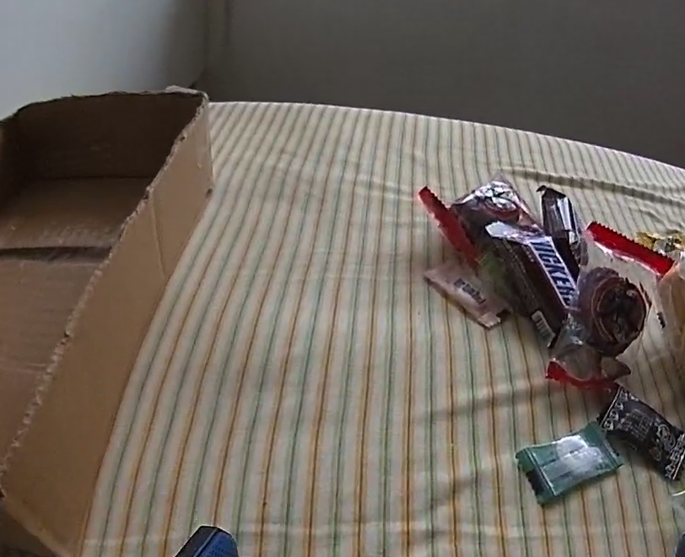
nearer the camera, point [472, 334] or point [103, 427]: Point [103, 427].
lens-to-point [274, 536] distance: 174 millimeters.
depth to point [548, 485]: 186 millimeters.
